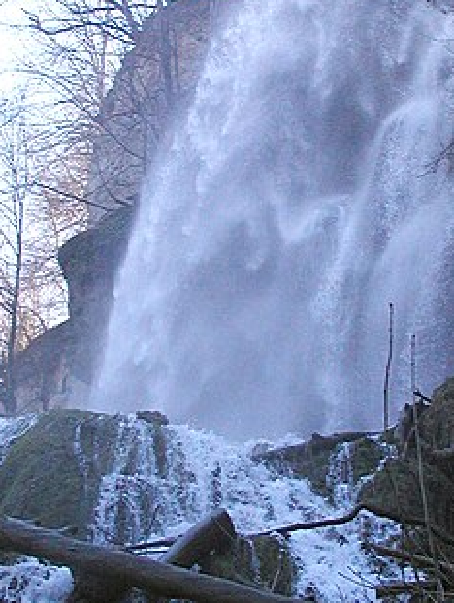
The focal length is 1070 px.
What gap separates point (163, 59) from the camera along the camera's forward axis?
21.4 m

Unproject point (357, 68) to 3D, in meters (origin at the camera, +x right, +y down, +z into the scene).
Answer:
(2.01, -3.57, 16.27)

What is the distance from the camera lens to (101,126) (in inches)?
861

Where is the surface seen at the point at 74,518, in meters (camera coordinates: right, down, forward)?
(-1.11, 1.57, 7.96)

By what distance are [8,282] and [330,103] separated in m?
11.6

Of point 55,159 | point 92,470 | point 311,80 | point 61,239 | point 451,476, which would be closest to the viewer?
point 451,476

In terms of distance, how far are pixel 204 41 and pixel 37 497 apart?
609 inches

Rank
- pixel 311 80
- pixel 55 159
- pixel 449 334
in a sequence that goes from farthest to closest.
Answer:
pixel 55 159 → pixel 311 80 → pixel 449 334

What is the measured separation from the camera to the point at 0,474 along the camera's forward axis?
879cm

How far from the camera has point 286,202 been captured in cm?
1583

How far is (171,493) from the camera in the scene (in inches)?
329

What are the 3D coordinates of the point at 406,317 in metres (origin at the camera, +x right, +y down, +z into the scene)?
(2.02, 0.17, 12.11)

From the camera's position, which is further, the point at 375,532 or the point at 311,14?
the point at 311,14

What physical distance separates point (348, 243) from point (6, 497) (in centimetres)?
684

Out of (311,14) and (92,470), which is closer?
(92,470)

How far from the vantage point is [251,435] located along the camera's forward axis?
45.4 feet

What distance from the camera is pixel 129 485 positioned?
27.5 ft

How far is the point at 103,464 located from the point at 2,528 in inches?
85.5

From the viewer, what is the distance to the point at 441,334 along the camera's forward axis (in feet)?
37.8

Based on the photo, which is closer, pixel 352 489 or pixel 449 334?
pixel 352 489

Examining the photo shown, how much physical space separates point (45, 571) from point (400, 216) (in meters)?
7.84

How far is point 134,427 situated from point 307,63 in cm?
916

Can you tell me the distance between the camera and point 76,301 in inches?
794
